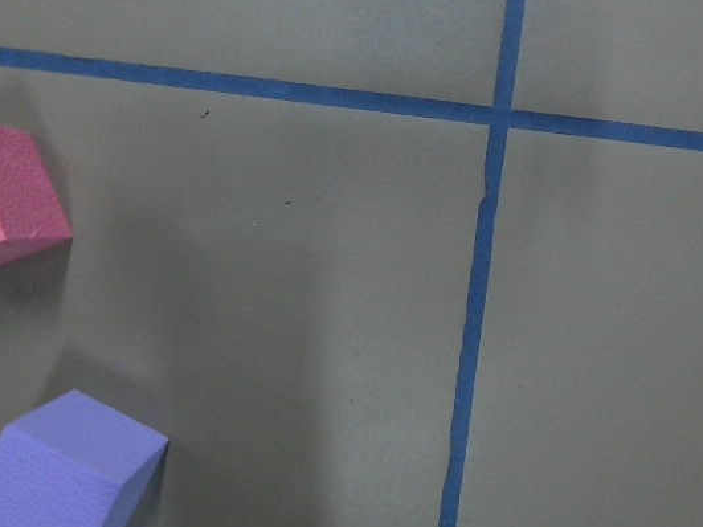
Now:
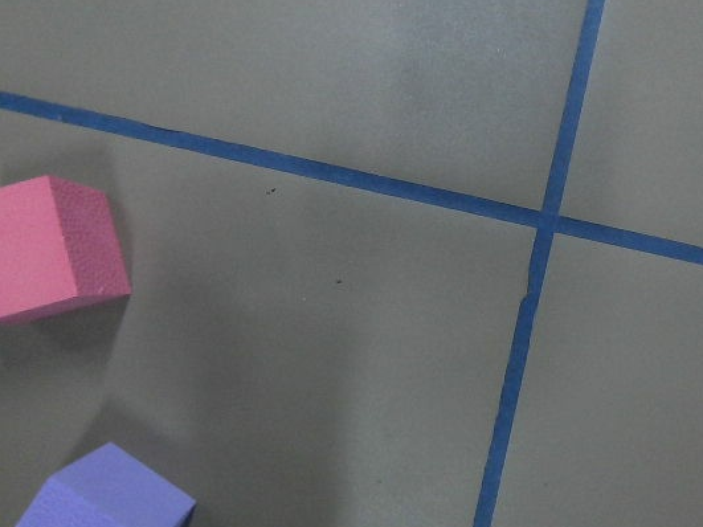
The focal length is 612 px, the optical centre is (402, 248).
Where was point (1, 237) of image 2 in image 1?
out of view
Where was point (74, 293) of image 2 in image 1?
[2, 237]
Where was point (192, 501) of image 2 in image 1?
[164, 438]
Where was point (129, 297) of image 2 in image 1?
[71, 240]
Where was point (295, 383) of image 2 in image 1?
[255, 311]
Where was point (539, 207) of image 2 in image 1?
[490, 102]
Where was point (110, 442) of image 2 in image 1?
[73, 389]
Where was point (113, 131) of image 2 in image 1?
[29, 67]
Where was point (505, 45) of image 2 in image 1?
out of view
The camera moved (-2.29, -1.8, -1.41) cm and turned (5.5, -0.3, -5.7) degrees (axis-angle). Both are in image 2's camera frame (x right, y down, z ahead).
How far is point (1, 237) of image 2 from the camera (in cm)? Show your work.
Match in image 1: out of view, so can't triangulate
Estimated depth ≈ 28.7 cm
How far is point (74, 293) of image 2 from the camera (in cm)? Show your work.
Match in image 1: (2, 237)
Lens distortion: small
Without the rotation = (2, 237) rotated by (-5.5, 0.3, 5.7) degrees = (7, 256)
Disparity in x = 7 - 74 = -67 px
Pixels from centre = 7 - 402 = -395 px
Depth = (focal length × move right - pixels from centre × move ahead) / disparity = (612 × (-2.29) - (-395) × (-1.41)) / (-67) = (-1401.48 - 556.95) / (-67) = -1958.43 / (-67) = 29.2 cm
